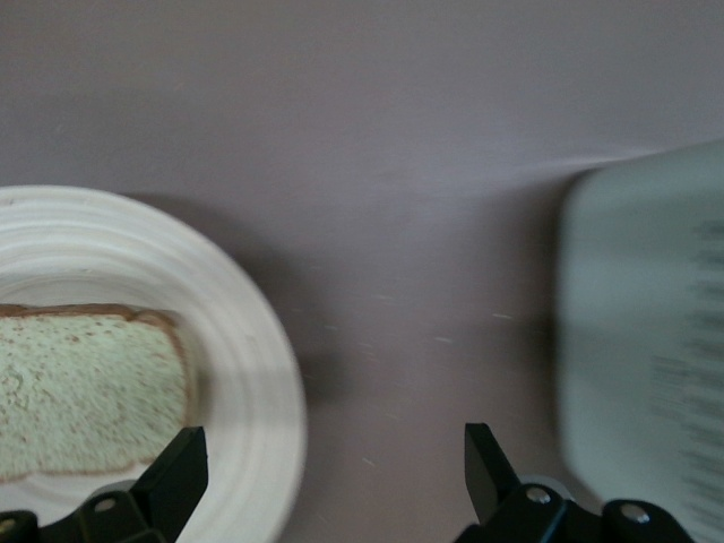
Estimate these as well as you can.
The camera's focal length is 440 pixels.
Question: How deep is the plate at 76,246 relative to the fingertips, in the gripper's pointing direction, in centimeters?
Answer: 11.8 centimeters ahead.

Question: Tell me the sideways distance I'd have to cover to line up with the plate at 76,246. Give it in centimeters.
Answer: 16.9 centimeters to the left, roughly.

